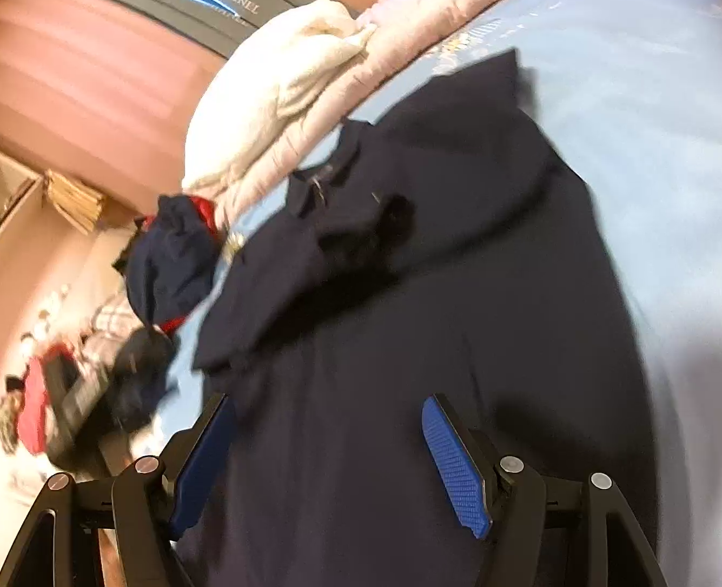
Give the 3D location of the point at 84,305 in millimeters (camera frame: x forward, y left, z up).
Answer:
(1045, 1155, -36)

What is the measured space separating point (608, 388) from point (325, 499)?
0.177 meters

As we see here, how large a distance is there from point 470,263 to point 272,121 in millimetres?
513

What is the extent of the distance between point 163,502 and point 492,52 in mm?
440

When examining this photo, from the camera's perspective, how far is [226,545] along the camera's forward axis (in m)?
0.233

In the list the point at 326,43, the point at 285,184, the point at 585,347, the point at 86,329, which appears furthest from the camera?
the point at 86,329

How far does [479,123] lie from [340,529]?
27.6 cm

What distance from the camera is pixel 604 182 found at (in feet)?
0.467

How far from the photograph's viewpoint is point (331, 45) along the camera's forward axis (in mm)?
423

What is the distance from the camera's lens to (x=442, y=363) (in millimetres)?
175

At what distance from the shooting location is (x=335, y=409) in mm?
223

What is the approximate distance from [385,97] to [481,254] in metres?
0.368

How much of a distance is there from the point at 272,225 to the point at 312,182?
0.109m

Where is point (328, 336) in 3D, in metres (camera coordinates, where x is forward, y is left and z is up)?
(0.273, 0.027, -0.035)

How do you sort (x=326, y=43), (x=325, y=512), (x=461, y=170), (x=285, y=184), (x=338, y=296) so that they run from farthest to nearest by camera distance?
1. (x=285, y=184)
2. (x=326, y=43)
3. (x=338, y=296)
4. (x=461, y=170)
5. (x=325, y=512)

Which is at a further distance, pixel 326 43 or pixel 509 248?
pixel 326 43

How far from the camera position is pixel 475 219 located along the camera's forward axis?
0.644 feet

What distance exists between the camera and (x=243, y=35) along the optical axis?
87.1 cm

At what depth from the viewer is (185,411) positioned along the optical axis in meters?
0.484

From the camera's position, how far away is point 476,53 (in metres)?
0.305

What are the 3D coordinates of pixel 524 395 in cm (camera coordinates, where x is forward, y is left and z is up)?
(13.1, -7.4, -4.4)

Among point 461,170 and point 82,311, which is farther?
point 82,311

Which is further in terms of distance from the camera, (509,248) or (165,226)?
(165,226)
